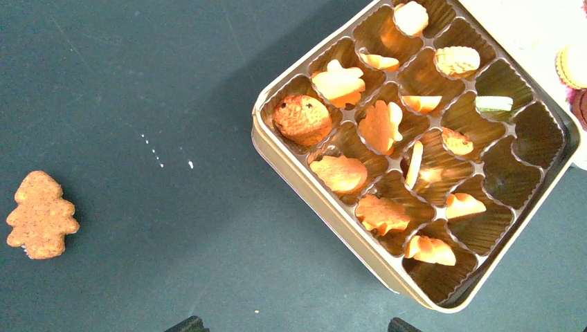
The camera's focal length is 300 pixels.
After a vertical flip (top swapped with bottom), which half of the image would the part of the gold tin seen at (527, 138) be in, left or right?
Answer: Right
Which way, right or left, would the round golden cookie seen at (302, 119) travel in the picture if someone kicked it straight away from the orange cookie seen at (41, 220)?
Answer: Right
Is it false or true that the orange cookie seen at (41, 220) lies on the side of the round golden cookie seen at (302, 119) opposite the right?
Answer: True
